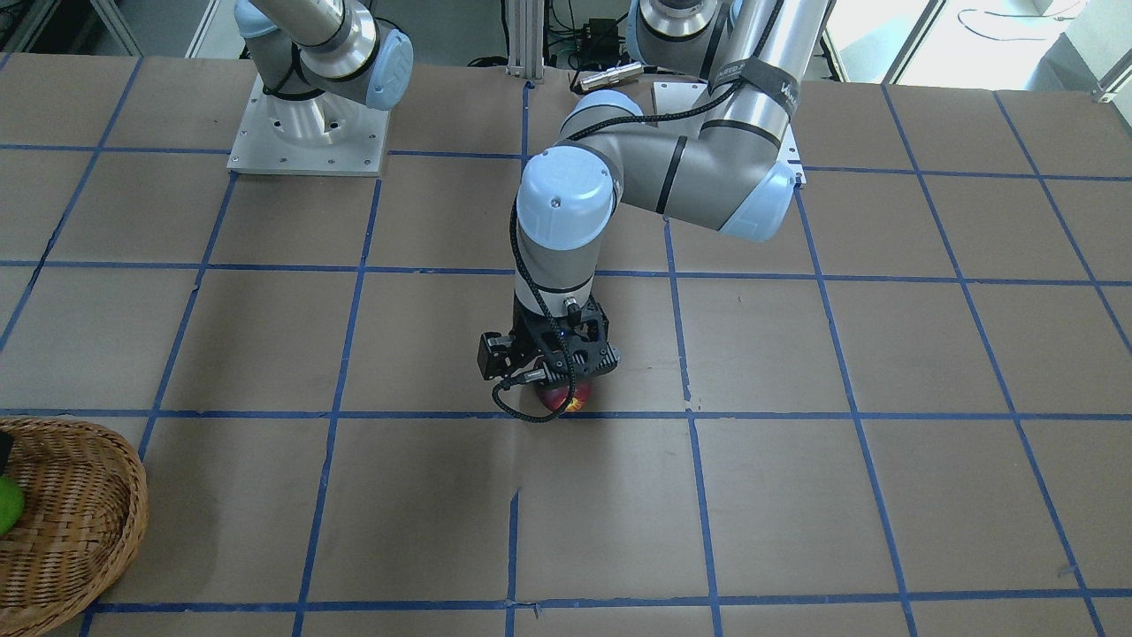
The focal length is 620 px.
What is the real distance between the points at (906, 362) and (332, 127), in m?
1.005
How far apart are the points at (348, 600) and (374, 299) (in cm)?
42.1
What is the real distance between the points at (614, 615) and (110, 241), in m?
0.935
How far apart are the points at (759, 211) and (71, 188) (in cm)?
110.0
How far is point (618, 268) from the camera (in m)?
0.985
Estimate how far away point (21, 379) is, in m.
0.842
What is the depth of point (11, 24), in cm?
227.1
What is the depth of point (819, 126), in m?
1.166
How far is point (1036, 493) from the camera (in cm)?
83.4
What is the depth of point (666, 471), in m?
0.824
